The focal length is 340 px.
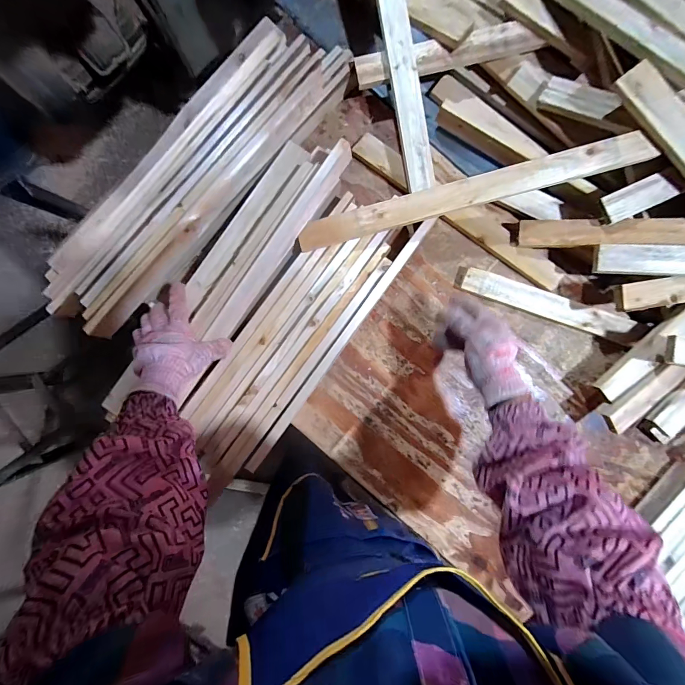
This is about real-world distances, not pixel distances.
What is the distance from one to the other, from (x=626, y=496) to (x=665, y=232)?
0.418 m

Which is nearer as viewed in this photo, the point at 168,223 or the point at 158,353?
the point at 158,353

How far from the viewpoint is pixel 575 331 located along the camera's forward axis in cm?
56.6

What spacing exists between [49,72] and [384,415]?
93.2 cm

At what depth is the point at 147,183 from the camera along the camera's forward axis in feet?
1.670

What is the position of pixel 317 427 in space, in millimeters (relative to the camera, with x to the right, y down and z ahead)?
(-42, 141, 572)

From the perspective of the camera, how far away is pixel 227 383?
1.759 feet

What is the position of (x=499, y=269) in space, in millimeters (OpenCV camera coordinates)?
(262, -122, 570)

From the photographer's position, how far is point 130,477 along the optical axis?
340mm

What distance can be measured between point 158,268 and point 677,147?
0.738m

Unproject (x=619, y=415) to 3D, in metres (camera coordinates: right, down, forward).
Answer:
(0.417, 0.110, 0.516)

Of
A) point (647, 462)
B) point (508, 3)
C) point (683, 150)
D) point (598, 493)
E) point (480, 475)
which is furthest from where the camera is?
point (647, 462)

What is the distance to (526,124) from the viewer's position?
563 mm

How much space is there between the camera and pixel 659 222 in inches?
19.52

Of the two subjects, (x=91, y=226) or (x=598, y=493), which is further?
(x=91, y=226)

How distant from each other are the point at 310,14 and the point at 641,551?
83.9 centimetres

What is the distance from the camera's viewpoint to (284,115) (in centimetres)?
50.8

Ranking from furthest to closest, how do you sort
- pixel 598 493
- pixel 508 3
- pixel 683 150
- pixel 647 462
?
pixel 647 462
pixel 508 3
pixel 683 150
pixel 598 493

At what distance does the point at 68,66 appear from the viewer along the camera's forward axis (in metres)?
0.705

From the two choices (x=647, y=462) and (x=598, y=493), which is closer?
(x=598, y=493)

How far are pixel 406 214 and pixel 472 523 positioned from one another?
50.5 cm

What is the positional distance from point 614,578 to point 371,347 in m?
0.386

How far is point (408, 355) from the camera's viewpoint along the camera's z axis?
0.570 m
